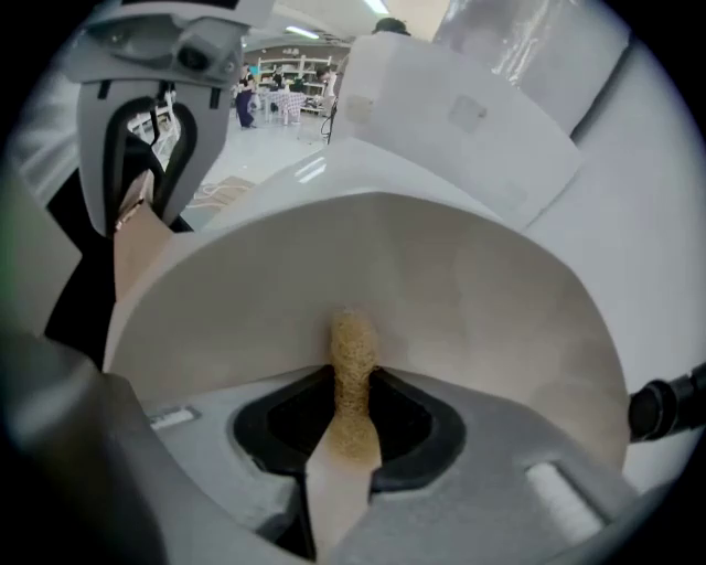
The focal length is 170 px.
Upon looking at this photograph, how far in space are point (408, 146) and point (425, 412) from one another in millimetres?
414

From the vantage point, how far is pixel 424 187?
0.231 metres

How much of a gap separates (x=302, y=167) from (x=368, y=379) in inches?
8.88

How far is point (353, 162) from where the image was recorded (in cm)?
20.8

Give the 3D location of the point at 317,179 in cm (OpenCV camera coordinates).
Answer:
(-4.2, -11.7, 16.9)

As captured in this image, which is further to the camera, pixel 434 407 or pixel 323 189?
pixel 323 189

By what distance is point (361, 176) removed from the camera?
19.6 centimetres

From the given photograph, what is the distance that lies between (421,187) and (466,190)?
164 mm

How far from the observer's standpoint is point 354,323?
4.07 inches

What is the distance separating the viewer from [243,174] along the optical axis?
159.7cm

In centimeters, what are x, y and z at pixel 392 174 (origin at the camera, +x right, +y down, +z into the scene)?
(5.7, -16.2, 22.2)

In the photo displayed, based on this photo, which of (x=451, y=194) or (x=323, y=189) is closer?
(x=323, y=189)

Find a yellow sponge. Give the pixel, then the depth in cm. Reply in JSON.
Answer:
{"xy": [354, 363], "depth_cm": 9.6}

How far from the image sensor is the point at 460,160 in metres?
0.260

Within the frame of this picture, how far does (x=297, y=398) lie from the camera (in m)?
0.063

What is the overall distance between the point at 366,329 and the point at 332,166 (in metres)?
0.205

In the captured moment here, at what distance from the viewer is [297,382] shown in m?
0.076
